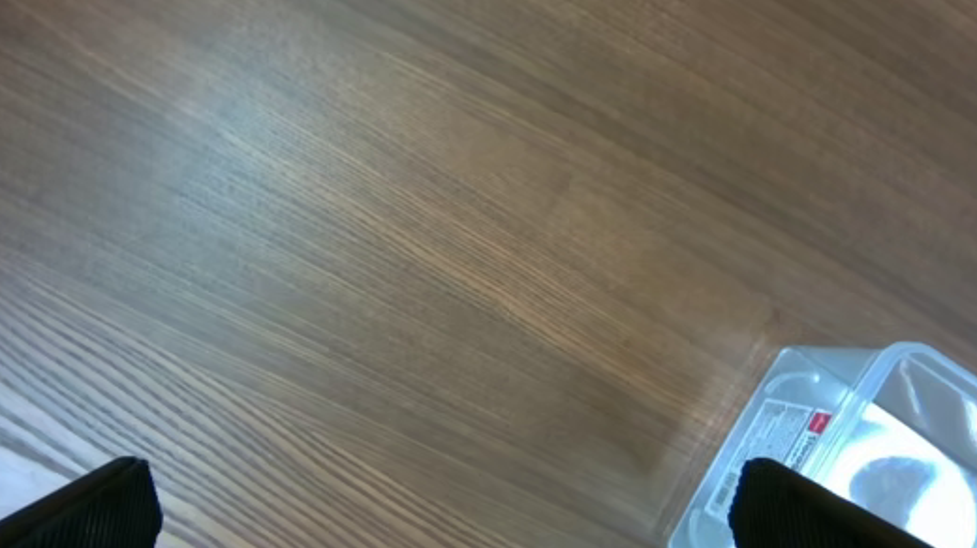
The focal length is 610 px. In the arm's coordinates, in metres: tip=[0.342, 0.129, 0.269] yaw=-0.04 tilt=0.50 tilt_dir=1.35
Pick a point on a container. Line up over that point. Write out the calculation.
Container: at (882, 421)
Going straight down, the gripper lands at: (400, 343)
Gap right in the image ≈ 0.328 m
Gap up in the image ≈ -0.052 m
Image right, in the arm's axes = (cos(yaw), sin(yaw)) = (cos(-0.04), sin(-0.04)) = (0.999, -0.040)
Image up, in the arm's axes = (-sin(yaw), cos(yaw)) = (0.040, 0.999)
Move = gap right × image right + gap up × image up = 0.328 × (0.999, -0.040) + (-0.052) × (0.040, 0.999) = (0.326, -0.065) m
Target = tip + move = (0.342, 0.129) + (0.326, -0.065) = (0.668, 0.064) m
Distance to move = √(0.326² + (-0.065)²) = 0.332 m
Lined up already (within 0.02 m)? 0.332 ≥ 0.02, so no
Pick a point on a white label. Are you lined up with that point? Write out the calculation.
White label: at (790, 426)
Going straight down, the gripper lands at: (400, 343)
Gap right in the image ≈ 0.222 m
Gap up in the image ≈ -0.043 m
Image right, in the arm's axes = (cos(yaw), sin(yaw)) = (cos(-0.04), sin(-0.04)) = (0.999, -0.040)
Image up, in the arm's axes = (-sin(yaw), cos(yaw)) = (0.040, 0.999)
Move = gap right × image right + gap up × image up = 0.222 × (0.999, -0.040) + (-0.043) × (0.040, 0.999) = (0.220, -0.052) m
Target = tip + move = (0.342, 0.129) + (0.220, -0.052) = (0.562, 0.077) m
Distance to move = √(0.220² + (-0.052)²) = 0.226 m
Lined up (within 0.02 m)? 0.226 ≥ 0.02, so no
